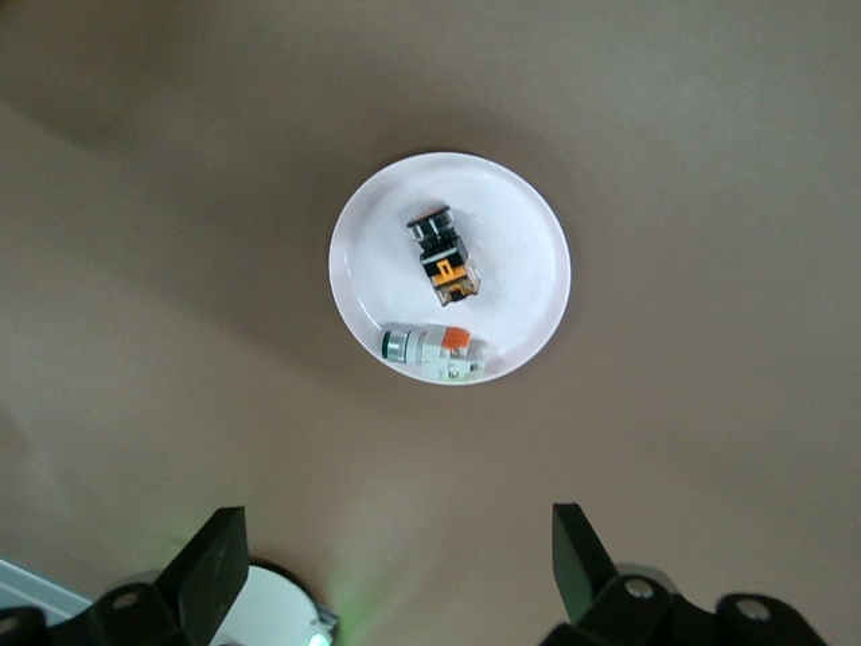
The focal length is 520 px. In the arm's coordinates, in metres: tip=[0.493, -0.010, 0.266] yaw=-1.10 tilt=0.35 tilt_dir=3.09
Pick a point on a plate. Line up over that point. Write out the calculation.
Plate: at (509, 229)
Spot straight below the gripper: (472, 276)
Gap right in the image ≈ 0.024 m
Gap up in the image ≈ 0.029 m
Image right, in the arm's axes = (cos(yaw), sin(yaw)) = (cos(-1.10), sin(-1.10)) = (0.454, -0.891)
Image up, in the arm's axes = (-sin(yaw), cos(yaw)) = (0.891, 0.454)
Move = gap right * image right + gap up * image up = 0.024 * (0.454, -0.891) + 0.029 * (0.891, 0.454) = (0.037, -0.008) m
Target = tip + move = (0.493, -0.010) + (0.037, -0.008) = (0.530, -0.018) m
Distance to move = sqrt(0.037^2 + (-0.008)^2) = 0.038 m
Lined up before the move (within 0.02 m)? 0.038 >= 0.02, so no
